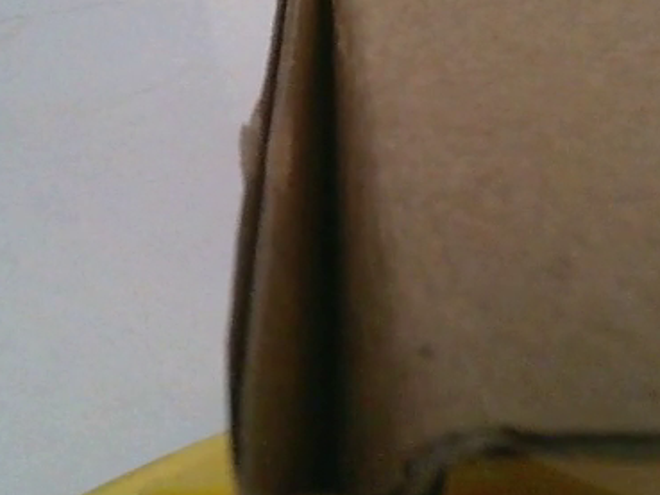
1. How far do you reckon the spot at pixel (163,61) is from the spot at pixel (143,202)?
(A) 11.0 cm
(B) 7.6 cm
(B)
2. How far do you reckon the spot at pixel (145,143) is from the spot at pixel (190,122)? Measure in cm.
1.9 cm.
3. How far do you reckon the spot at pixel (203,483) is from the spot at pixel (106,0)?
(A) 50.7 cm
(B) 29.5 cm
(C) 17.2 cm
(B)
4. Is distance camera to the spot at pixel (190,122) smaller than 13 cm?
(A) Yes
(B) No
(B)
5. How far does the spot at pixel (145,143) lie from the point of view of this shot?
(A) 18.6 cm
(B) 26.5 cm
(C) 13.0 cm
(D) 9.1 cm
(B)
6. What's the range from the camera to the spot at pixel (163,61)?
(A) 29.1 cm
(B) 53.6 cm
(A)
